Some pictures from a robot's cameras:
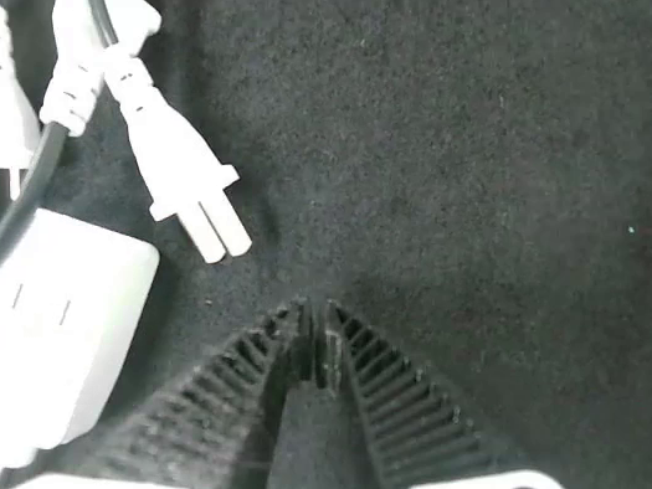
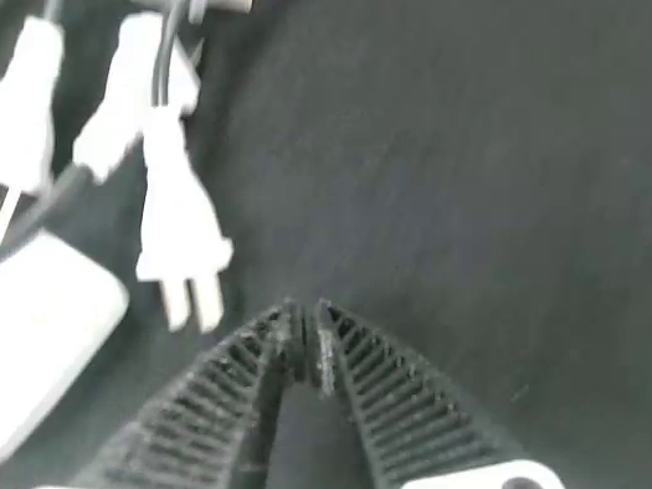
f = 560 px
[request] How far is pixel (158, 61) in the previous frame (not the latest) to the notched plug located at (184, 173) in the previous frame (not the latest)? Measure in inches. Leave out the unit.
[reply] 1.4
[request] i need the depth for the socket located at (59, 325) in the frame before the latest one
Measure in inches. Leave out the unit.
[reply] 4.7
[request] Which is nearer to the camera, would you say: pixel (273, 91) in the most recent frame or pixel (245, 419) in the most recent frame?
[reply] pixel (245, 419) in the most recent frame
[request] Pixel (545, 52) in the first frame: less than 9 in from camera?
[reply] yep
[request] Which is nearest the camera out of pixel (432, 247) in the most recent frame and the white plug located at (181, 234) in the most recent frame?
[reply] white plug located at (181, 234) in the most recent frame
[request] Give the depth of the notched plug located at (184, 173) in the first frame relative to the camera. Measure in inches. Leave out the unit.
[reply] 5.0
